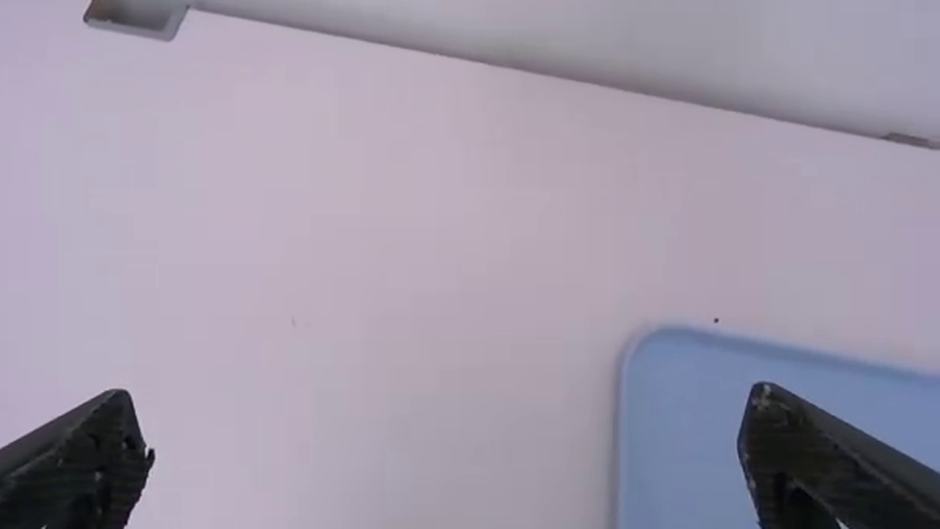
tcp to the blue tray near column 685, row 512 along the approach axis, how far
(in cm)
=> 14.5 cm or so.
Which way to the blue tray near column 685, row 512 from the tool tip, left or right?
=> Right for the blue tray near column 685, row 512.
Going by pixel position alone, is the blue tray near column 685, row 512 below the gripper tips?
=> Yes.
